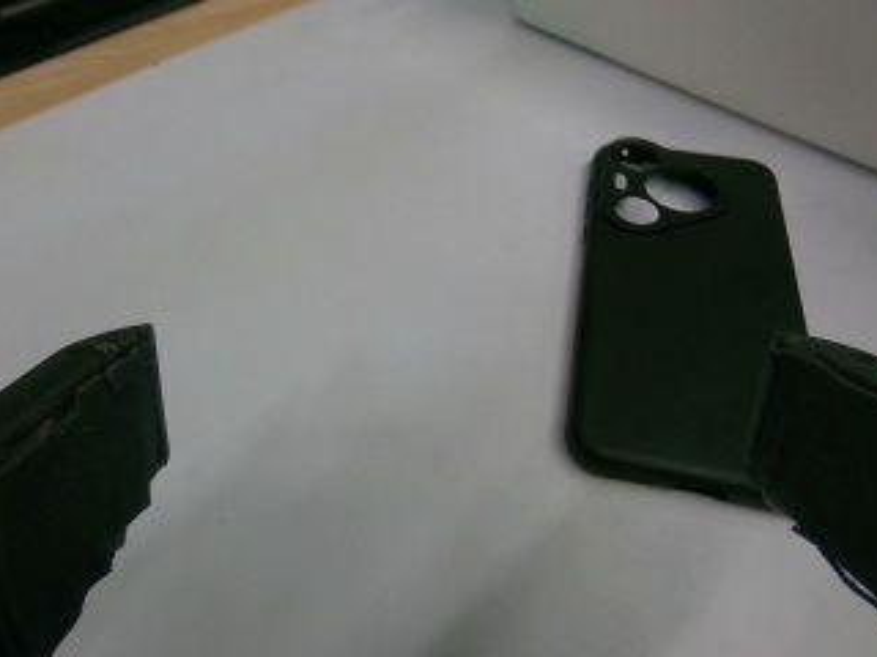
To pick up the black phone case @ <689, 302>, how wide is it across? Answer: My estimate is 7.6 cm.
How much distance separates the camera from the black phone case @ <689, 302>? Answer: The black phone case @ <689, 302> sits about 21.1 cm away.
